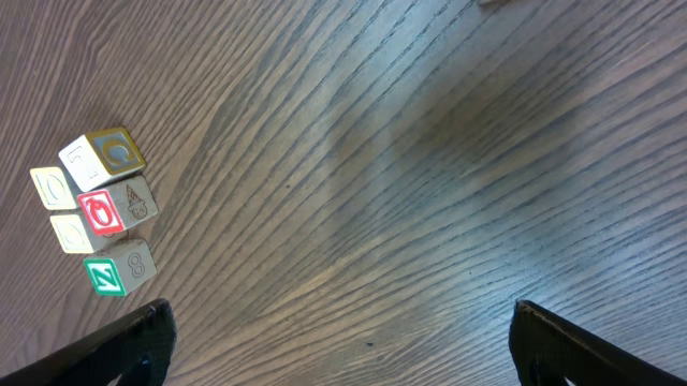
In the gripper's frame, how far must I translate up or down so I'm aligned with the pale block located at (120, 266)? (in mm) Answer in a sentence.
The up/down offset of the pale block located at (120, 266) from the tool axis, in the gripper's own frame, is 82 mm down.
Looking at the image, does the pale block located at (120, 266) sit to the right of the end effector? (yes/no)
no
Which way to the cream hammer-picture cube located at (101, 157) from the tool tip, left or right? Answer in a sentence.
Relative to my fingers, the cream hammer-picture cube located at (101, 157) is on my left.
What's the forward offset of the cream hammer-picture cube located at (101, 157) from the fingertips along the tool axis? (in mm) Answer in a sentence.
Depth-wise, along the approach, the cream hammer-picture cube located at (101, 157) lies in front of the fingers by 129 mm.
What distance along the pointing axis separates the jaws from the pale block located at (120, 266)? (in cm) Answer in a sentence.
The pale block located at (120, 266) lies ahead of the gripper tips, along the gripper axis, by 13.2 cm.
